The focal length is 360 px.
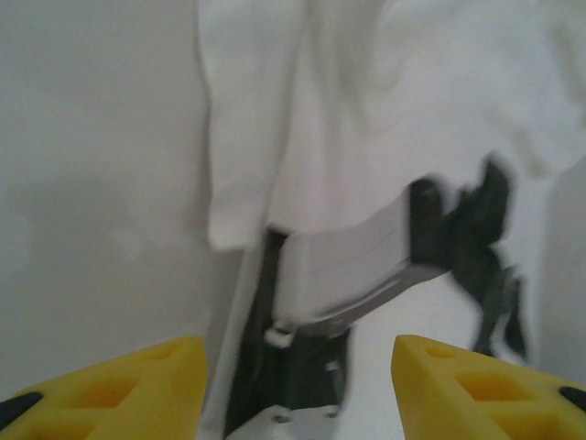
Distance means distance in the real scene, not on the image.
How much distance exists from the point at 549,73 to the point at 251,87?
243 mm

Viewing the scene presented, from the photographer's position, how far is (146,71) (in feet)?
0.42

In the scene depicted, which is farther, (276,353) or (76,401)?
(276,353)

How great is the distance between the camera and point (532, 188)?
0.26 meters

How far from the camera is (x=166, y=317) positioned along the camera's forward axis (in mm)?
134

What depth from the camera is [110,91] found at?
0.12m

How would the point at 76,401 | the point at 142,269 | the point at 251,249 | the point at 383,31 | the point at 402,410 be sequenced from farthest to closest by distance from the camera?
the point at 383,31
the point at 251,249
the point at 142,269
the point at 402,410
the point at 76,401

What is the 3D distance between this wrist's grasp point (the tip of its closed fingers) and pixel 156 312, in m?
0.07

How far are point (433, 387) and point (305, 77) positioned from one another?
0.14 m

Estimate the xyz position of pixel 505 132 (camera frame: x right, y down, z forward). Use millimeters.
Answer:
(142, -58, 239)

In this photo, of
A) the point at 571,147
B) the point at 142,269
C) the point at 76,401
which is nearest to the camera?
the point at 76,401

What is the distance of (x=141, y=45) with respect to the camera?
0.13 m

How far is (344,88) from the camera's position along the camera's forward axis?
17.1 centimetres

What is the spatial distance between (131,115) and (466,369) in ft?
0.41

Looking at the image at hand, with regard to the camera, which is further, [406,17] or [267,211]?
[406,17]

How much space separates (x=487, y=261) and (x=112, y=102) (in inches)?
7.52

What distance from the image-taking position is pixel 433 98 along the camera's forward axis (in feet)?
0.67

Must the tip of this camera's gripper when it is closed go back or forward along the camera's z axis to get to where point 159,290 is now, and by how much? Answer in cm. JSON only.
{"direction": "forward", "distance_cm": 3.9}

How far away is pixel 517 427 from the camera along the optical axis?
5.9 cm

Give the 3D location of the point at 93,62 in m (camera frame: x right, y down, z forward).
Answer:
(-0.067, -0.052, 0.119)

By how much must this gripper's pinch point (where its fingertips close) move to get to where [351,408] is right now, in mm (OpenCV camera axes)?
(27, 60, 87)

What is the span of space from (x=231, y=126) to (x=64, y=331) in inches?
3.69

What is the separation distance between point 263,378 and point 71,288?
0.242 feet

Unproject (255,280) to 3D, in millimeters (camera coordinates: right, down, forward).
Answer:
(-16, 25, 152)

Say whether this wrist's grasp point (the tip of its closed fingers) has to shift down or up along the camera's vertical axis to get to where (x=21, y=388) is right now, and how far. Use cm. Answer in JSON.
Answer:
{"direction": "down", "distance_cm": 1.9}

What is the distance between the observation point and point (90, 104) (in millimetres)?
119

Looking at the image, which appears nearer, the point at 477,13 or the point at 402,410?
the point at 402,410
